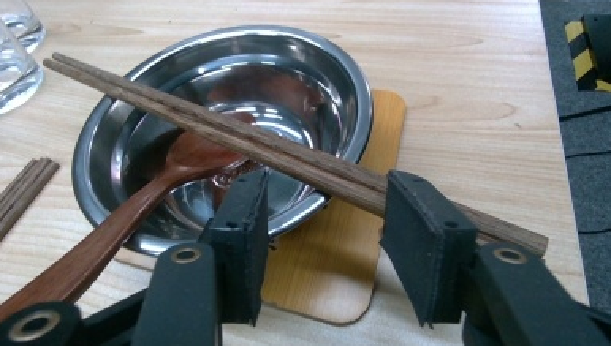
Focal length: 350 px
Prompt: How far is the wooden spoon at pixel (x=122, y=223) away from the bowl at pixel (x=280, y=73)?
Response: 0.115 m

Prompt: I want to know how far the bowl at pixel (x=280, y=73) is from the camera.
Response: 0.192 m

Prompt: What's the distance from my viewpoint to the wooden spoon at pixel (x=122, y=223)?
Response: 0.119 m

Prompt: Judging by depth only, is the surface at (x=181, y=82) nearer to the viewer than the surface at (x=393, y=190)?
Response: no

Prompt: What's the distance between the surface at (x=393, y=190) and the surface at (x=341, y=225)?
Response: 0.078 m

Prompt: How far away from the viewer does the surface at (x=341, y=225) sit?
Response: 0.167 m

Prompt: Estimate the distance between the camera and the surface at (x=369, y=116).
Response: 0.142 m

